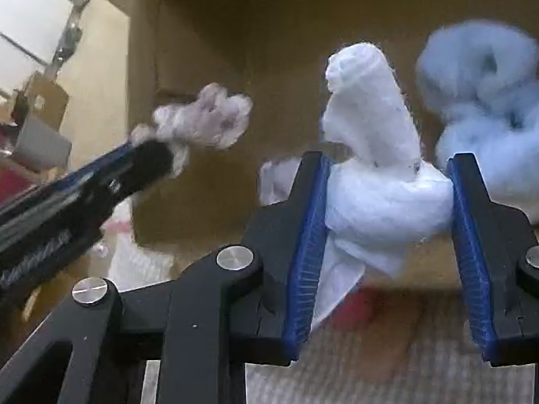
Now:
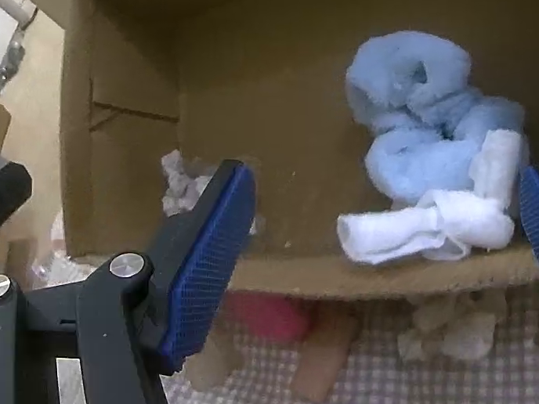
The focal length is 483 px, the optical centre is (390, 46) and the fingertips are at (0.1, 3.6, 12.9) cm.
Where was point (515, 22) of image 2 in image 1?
out of view
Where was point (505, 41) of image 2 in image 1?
out of view
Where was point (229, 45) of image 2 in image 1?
[296, 31]
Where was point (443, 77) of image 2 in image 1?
[513, 66]
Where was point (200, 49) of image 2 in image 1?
[265, 35]
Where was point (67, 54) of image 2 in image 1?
[132, 43]
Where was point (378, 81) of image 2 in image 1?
[448, 71]
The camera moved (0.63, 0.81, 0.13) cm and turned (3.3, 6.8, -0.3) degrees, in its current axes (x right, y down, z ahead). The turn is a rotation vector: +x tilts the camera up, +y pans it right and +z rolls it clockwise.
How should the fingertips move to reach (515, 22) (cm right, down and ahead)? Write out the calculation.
In image 1: out of view, so can't triangulate
Depth ≈ 24.9 cm
Right of the camera ≈ 6.7 cm
Down from the camera ≈ -1.3 cm
From the fingertips = (right, down, depth) - fingertips = (6.7, -1.3, 24.9) - (0.1, 3.6, 12.9) = (6.6, -4.9, 12.0) cm
Would the fingertips close on that exact spot? no
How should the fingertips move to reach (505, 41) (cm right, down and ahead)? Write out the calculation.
In image 1: out of view, so can't triangulate
Depth ≈ 24.9 cm
Right of the camera ≈ 6.1 cm
Down from the camera ≈ -0.3 cm
From the fingertips = (right, down, depth) - fingertips = (6.1, -0.3, 24.9) - (0.1, 3.6, 12.9) = (6.0, -3.9, 12.0) cm
Would the fingertips close on that exact spot? no
